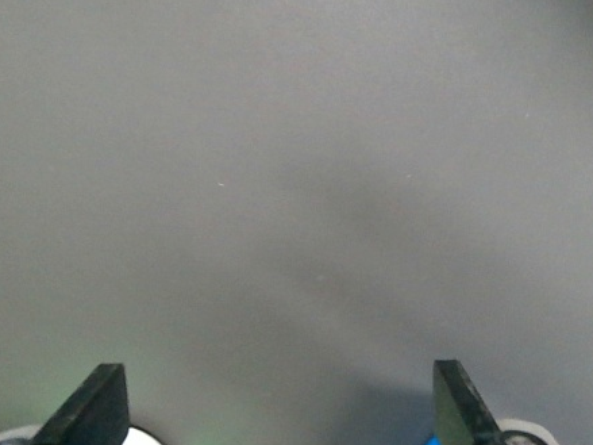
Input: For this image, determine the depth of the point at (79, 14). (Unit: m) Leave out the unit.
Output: 0.562
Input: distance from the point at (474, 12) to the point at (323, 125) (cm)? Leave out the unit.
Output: 18.9
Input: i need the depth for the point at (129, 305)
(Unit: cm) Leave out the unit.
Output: 67.6
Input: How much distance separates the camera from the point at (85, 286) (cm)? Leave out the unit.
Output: 67.6
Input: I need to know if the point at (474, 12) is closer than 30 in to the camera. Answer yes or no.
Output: Yes.
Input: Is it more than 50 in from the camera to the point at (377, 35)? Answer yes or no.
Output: No.
